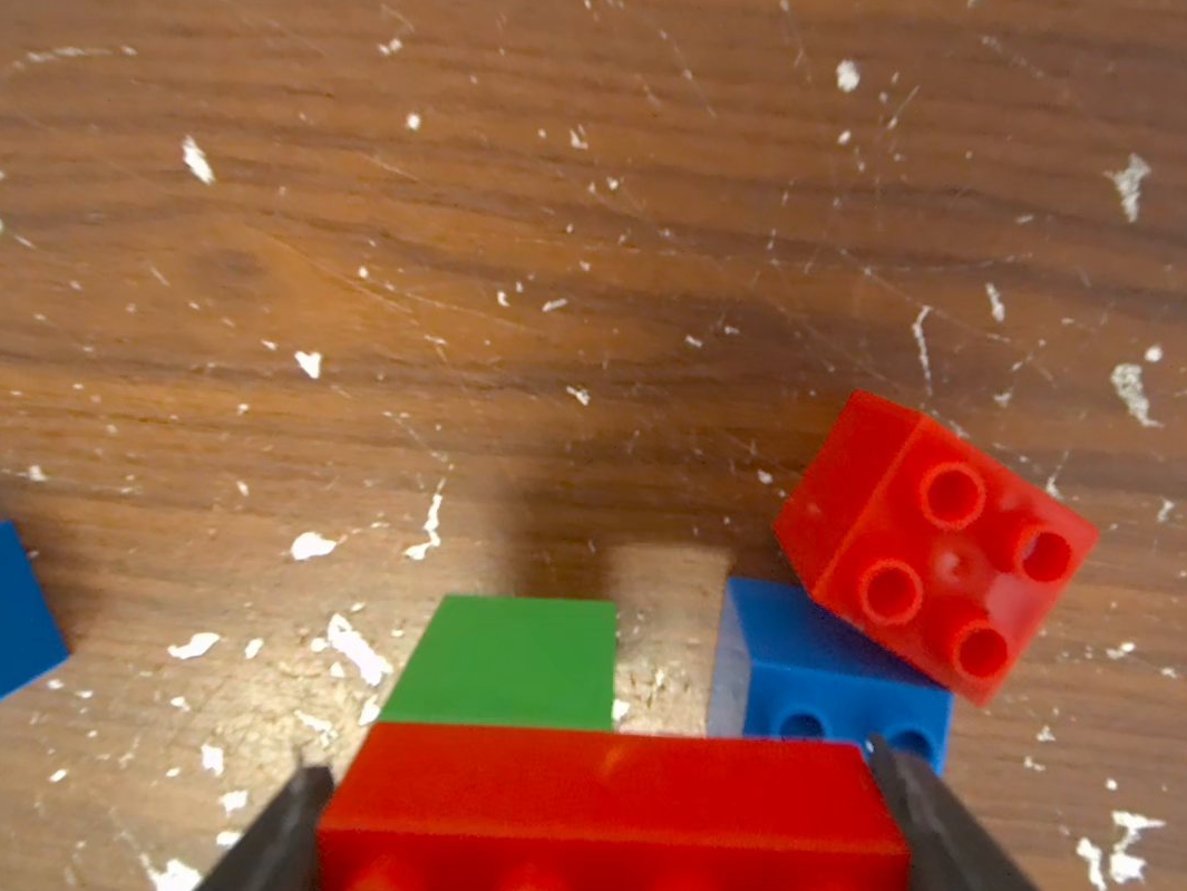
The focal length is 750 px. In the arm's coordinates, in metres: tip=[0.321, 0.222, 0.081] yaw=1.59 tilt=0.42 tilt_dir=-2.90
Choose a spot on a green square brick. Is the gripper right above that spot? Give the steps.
Green square brick: pixel (515, 659)
Where the gripper would land: (587, 812)
Error right in the image ~ -0.013 m
Error up in the image ~ 0.010 m
Image right, in the arm's axes = (cos(yaw), sin(yaw)) = (cos(1.59), sin(1.59)) = (-0.019, 1.000)
Image up, in the arm's axes = (-sin(yaw), cos(yaw)) = (-1.000, -0.019)
Move = error right * image right + error up * image up = -0.013 * (-0.019, 1.000) + 0.010 * (-1.000, -0.019) = (-0.010, -0.013) m
Goal = tip + move = (0.321, 0.222) + (-0.010, -0.013) = (0.311, 0.209) m
Distance to move = sqrt((-0.010)**2 + (-0.013)**2) = 0.016 m
Lined up (within 0.02 m)? 0.016 < 0.02, so yes
